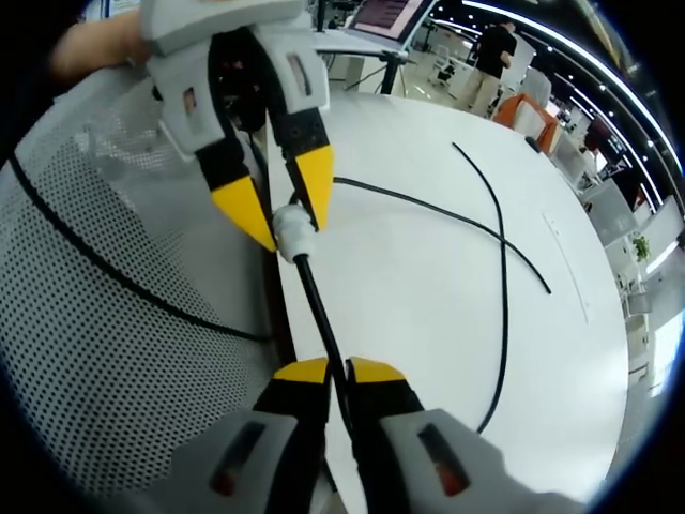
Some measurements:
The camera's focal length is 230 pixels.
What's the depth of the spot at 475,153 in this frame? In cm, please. 42.1 centimetres
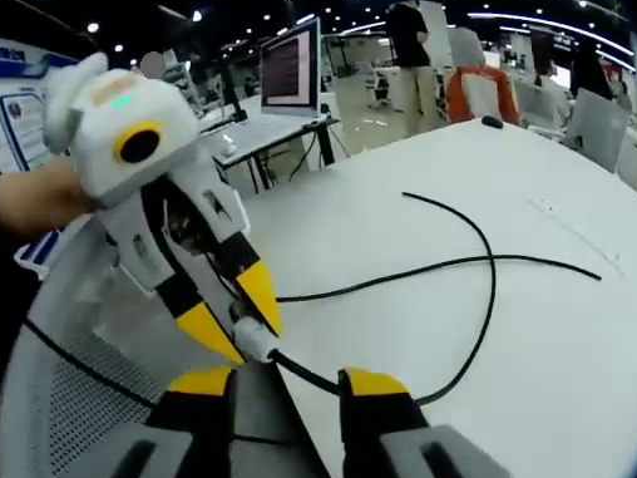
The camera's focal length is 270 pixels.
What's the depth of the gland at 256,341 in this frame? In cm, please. 14.2 centimetres
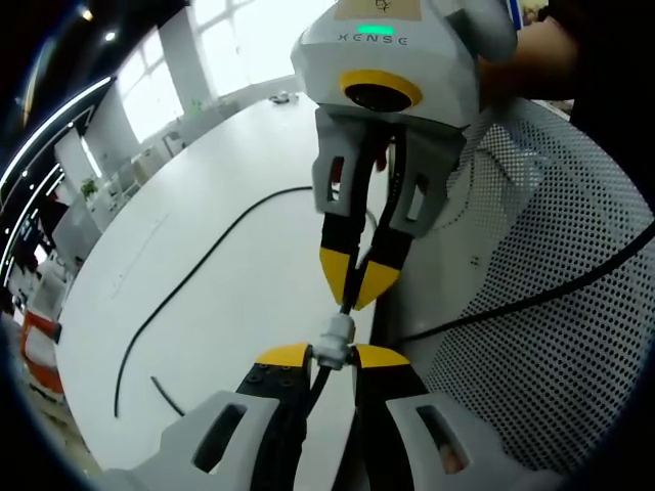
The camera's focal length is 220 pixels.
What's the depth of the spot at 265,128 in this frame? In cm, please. 81.1 centimetres
